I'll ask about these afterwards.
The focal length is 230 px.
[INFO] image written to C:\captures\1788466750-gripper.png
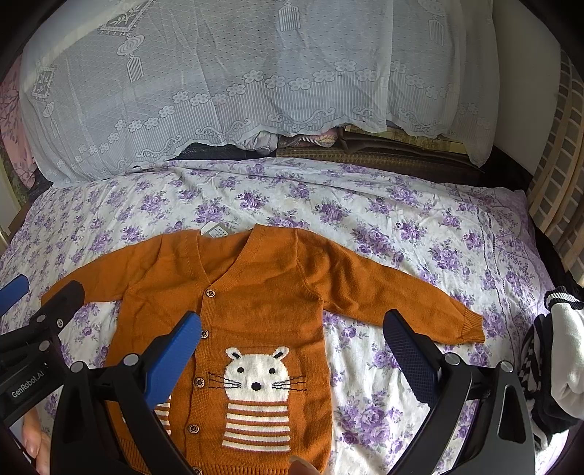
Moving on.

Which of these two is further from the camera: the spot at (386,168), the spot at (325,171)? spot at (386,168)
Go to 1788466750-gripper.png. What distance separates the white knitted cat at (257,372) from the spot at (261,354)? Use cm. 2.4
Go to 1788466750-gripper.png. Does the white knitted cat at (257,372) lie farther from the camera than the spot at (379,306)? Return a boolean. false
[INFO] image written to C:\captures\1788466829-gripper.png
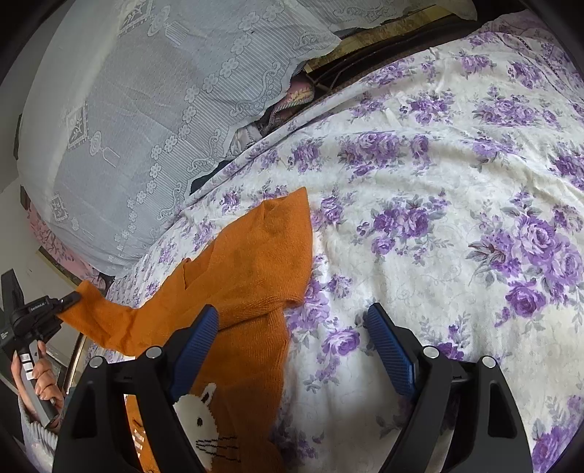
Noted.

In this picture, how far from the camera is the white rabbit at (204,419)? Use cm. 10.7
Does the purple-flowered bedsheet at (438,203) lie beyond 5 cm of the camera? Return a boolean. true
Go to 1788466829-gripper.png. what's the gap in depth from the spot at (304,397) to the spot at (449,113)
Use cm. 4.8
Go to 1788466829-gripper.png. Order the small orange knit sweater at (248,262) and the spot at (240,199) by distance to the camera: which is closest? small orange knit sweater at (248,262)
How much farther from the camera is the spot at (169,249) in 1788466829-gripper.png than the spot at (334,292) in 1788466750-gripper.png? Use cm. 15.3
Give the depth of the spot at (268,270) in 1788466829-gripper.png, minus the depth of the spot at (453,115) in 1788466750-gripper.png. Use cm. -28.6
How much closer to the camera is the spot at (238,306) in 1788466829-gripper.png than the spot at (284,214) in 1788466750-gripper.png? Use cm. 25.3
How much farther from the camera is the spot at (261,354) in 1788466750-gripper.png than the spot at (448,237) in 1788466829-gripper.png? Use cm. 13.5
